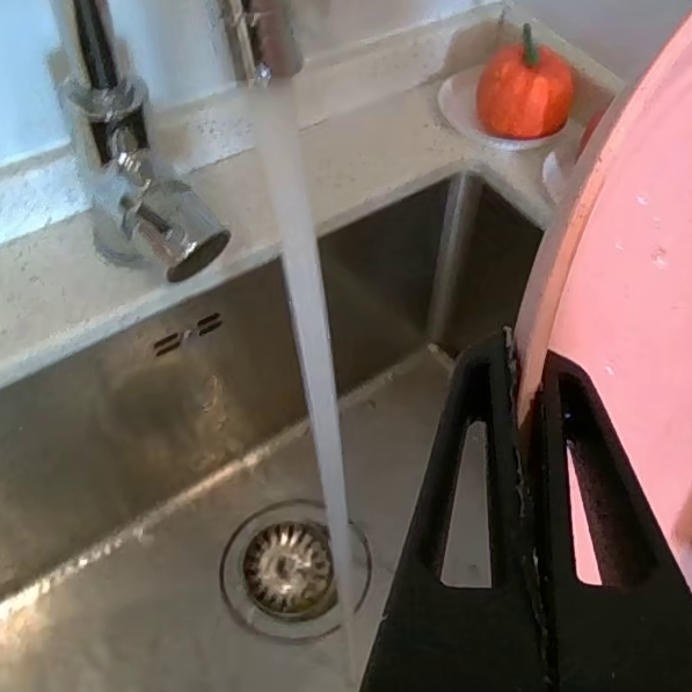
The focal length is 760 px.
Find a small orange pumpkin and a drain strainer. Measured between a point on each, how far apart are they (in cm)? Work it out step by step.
Small orange pumpkin: at (522, 90), depth ≈ 57.4 cm
Drain strainer: at (290, 563), depth ≈ 63.7 cm
Offset across the image ≈ 41.6 cm
Depth offset = 63.7 - 57.4 = 6.3 cm
Total distance = √(offset across the image² + depth offset²) = √(41.6² + 6.3²) = 42.1 cm
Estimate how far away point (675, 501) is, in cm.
18.1
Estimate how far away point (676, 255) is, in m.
0.16
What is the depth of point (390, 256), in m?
0.62
